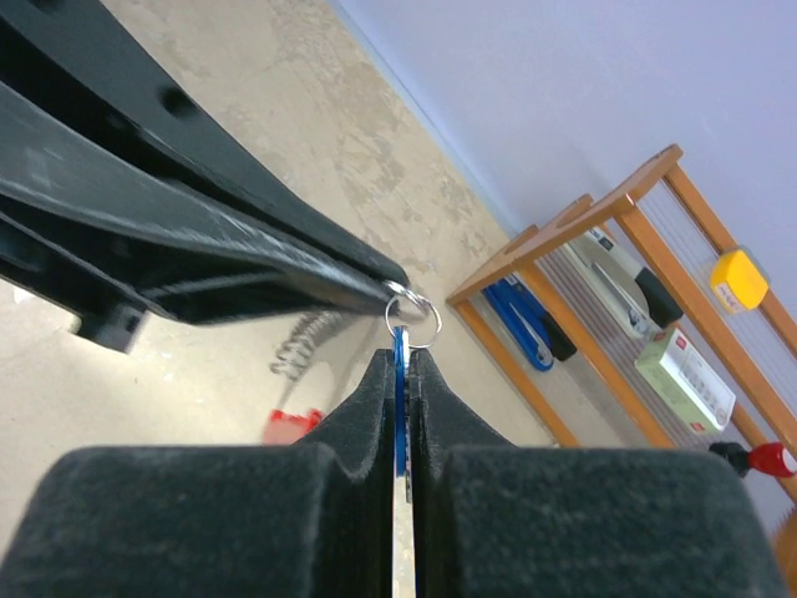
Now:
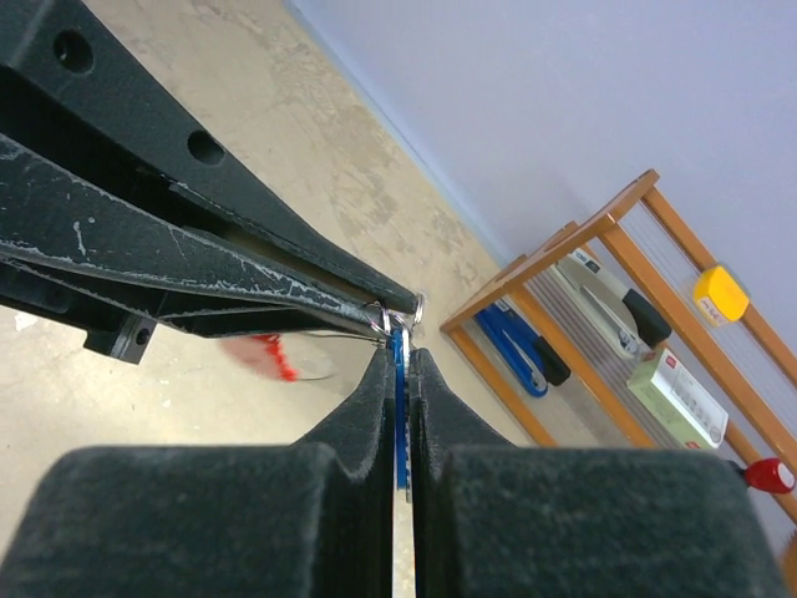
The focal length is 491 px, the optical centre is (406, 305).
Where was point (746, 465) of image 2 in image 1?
[751, 447]
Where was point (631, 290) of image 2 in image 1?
[645, 269]
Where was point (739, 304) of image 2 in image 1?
[757, 292]
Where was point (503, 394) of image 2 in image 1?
[508, 368]
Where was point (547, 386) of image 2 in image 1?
[552, 361]
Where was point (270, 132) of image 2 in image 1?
[272, 92]
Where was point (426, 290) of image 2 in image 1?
[433, 262]
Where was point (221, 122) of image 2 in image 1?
[220, 81]
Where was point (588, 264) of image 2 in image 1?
[601, 241]
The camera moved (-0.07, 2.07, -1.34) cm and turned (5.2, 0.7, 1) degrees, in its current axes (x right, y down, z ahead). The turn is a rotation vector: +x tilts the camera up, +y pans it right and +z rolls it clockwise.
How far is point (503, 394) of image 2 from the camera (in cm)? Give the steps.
In image 1: (508, 368)
Lens distortion: small
With the camera's turn undone = (508, 368) rotated by (-5.2, -0.7, -1) degrees = (505, 412)
Disparity in y = 412 - 394 = 18 px
Pixels from centre = 412 - 305 = 107 px
Depth = (focal length * move down - pixels from centre * move ahead) / disparity = (491 * 2.07 - 107 * (-1.34)) / 18 = (1016.37 - (-143.38)) / 18 = 1159.75 / 18 = 64.4 cm
